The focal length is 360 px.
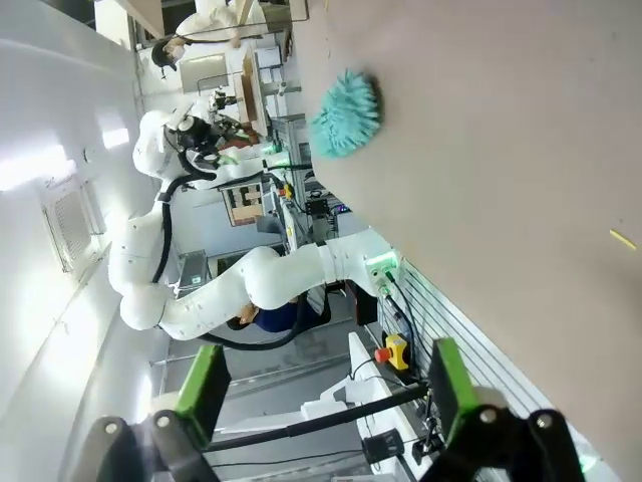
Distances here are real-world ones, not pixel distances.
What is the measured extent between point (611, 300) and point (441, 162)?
0.793 feet

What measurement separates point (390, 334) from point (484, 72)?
3.047ft

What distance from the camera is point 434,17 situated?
1.014 feet

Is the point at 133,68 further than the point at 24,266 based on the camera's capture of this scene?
Yes

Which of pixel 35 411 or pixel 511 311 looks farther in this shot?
pixel 35 411

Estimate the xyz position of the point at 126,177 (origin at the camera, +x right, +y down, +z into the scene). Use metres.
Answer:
(-2.412, -0.876, 4.012)

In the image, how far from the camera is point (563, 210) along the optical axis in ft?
0.751

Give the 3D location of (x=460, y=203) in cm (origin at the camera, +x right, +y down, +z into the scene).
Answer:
(14.9, -4.8, 36.7)

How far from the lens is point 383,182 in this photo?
0.559 metres

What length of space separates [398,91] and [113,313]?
3538 millimetres

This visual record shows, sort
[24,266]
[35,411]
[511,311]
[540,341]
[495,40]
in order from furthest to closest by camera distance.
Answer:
1. [24,266]
2. [35,411]
3. [511,311]
4. [540,341]
5. [495,40]

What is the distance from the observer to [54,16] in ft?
7.502

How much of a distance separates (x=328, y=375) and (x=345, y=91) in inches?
149.33

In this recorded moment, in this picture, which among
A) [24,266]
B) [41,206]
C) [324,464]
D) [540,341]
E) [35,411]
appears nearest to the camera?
[540,341]

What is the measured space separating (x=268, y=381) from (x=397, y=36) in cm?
397.8

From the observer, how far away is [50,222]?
229.3 cm

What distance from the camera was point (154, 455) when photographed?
80 millimetres

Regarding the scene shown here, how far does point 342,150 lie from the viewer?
2.204 ft

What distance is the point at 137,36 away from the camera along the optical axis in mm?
4724

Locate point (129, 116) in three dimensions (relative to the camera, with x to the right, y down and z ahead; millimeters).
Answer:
(-2665, -1822, 4353)

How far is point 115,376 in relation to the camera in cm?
291.5

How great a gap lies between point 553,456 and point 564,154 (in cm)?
22.2

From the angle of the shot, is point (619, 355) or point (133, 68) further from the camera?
point (133, 68)
